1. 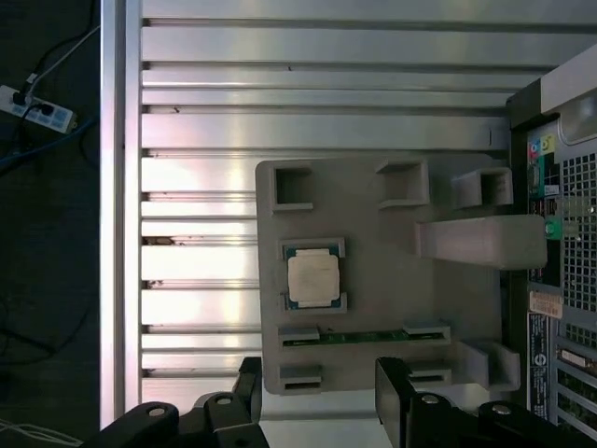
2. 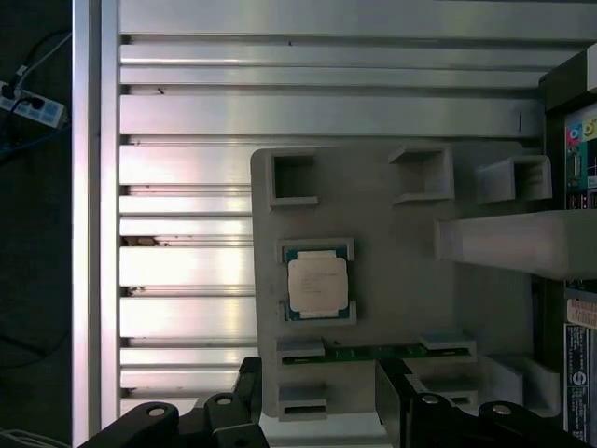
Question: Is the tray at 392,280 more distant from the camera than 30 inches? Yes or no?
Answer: no

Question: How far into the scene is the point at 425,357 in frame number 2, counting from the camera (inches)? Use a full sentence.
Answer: The distance between the lens and the point at 425,357 in frame number 2 is 10.4 inches.

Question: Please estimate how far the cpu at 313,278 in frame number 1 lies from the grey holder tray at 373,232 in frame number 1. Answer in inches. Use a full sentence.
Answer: The cpu at 313,278 in frame number 1 and the grey holder tray at 373,232 in frame number 1 are 2.7 inches apart.

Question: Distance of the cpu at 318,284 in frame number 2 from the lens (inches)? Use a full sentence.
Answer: Measured from the camera, the cpu at 318,284 in frame number 2 is 10.6 inches away.

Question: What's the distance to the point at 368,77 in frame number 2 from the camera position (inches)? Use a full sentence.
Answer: Seen from the camera, the point at 368,77 in frame number 2 lies at a depth of 11.5 inches.

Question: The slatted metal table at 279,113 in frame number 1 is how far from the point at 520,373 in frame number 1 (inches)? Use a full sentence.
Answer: The distance from the point at 520,373 in frame number 1 to the slatted metal table at 279,113 in frame number 1 is 11.7 inches.

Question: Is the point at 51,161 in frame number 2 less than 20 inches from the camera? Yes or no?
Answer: no

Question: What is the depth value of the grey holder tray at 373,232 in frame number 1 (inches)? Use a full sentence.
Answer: From where the picture was taken, the grey holder tray at 373,232 in frame number 1 is about 12.9 inches away.

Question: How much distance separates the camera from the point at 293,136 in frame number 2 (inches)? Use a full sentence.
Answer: Measured from the camera, the point at 293,136 in frame number 2 is 11.5 inches away.

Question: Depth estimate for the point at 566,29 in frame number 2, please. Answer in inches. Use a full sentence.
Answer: The distance between the lens and the point at 566,29 in frame number 2 is 11.7 inches.

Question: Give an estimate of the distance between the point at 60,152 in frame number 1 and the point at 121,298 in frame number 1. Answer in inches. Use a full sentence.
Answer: The 3D distance between the point at 60,152 in frame number 1 and the point at 121,298 in frame number 1 comes to 39.8 inches.

